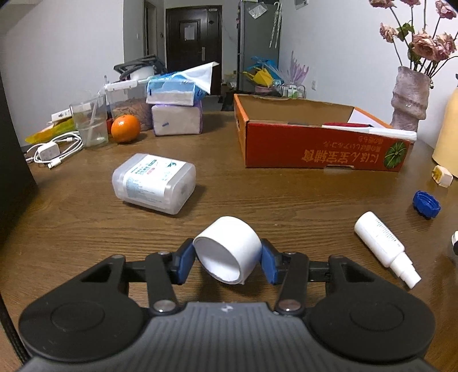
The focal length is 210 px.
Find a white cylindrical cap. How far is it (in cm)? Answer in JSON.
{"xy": [229, 249], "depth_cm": 12.3}
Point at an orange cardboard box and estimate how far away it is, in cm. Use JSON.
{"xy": [323, 149], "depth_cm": 29.7}
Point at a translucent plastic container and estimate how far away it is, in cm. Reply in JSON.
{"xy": [155, 183], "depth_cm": 21.1}
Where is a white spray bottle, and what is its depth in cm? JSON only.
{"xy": [384, 245], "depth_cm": 16.3}
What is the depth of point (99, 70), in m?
1.983
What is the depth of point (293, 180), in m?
0.292
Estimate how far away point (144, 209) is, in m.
0.237
